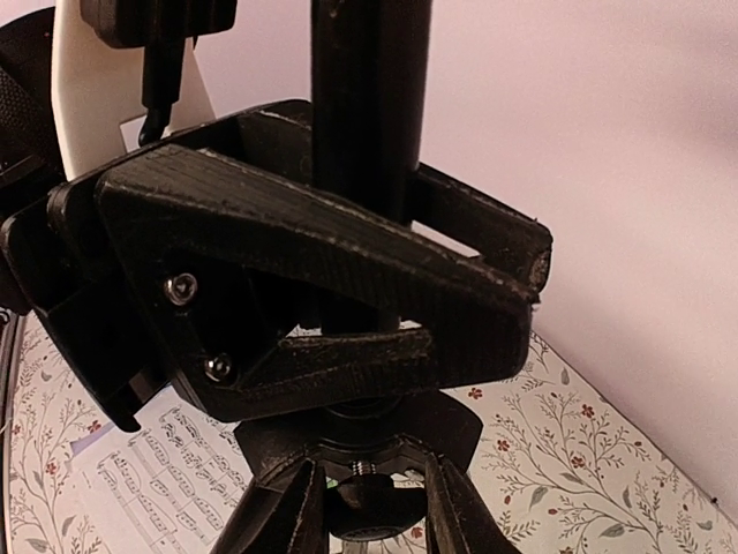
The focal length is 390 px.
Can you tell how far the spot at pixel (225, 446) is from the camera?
That's 36.5 cm.
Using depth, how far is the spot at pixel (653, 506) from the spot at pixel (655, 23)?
About 49.6 cm, straight-line.
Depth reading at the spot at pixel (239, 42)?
Its depth is about 59.1 cm.
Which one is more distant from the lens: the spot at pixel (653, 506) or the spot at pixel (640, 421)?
The spot at pixel (640, 421), by depth.
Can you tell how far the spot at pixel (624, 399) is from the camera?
Somewhere near 40.9 cm.
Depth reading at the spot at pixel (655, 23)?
Estimated at 25.2 cm.
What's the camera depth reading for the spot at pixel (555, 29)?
I'd estimate 34.9 cm.
